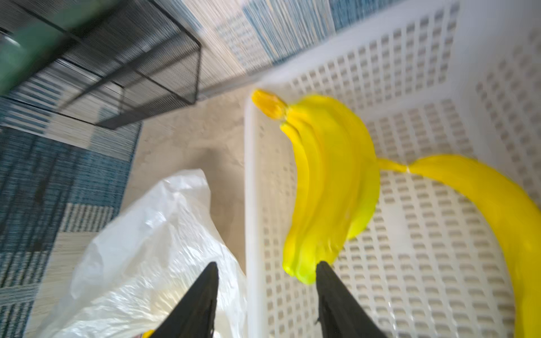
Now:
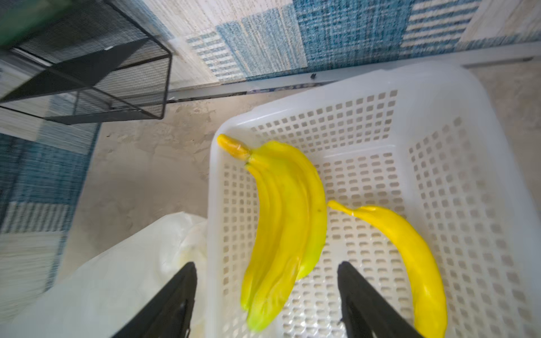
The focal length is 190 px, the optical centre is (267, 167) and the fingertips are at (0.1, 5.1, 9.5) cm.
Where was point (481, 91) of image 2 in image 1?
out of view
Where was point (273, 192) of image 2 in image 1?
[313, 148]
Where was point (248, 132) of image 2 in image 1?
[283, 90]
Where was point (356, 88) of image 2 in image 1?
[405, 11]
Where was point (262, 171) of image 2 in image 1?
[300, 129]
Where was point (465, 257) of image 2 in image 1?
out of view
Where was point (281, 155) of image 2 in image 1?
[322, 105]
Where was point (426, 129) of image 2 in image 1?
[500, 51]
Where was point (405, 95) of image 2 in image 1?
[467, 11]
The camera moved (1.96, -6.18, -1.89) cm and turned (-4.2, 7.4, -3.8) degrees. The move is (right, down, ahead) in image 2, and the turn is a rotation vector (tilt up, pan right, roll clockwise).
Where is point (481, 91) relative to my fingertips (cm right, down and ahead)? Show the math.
Same point in image 1: out of view, so can't triangulate
Depth ≈ 16.3 cm
Right of the camera ≈ 18.5 cm
Down from the camera ≈ -6.1 cm
Offset = (right, down, depth) − fingertips = (18.5, -6.1, 16.3) − (0.1, 5.1, 9.5) = (18.4, -11.2, 6.8) cm
Between the fingers? no
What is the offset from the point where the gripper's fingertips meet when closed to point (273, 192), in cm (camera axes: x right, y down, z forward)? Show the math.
Same point in image 1: (313, 148)
Lens distortion: small
Corrected for the turn = (313, 148) rotated by (4.2, -7.4, 3.8) degrees = (290, 137)
Disparity in y = 137 − 192 = -55 px
Pixels from centre = 137 − 167 = -30 px
Depth = (focal length × move down − pixels from centre × move ahead) ÷ disparity = (190 × (-6.18) − (-30) × (-1.89)) ÷ (-55) = (-1174.2 − 56.7) ÷ (-55) = -1230.9 ÷ (-55) = 22.4 cm
Right of the camera = (x − centre x) × depth ÷ focal length = (273 − 267) × 22.4 ÷ 190 = 0.7 cm
Down from the camera = (y − centre y) × depth ÷ focal length = (192 − 167) × 22.4 ÷ 190 = 2.9 cm
Offset = (right, down, depth) − fingertips = (0.7, 2.9, 22.4) − (0.1, 5.1, 9.5) = (0.6, -2.2, 12.9) cm
Between the fingers? no
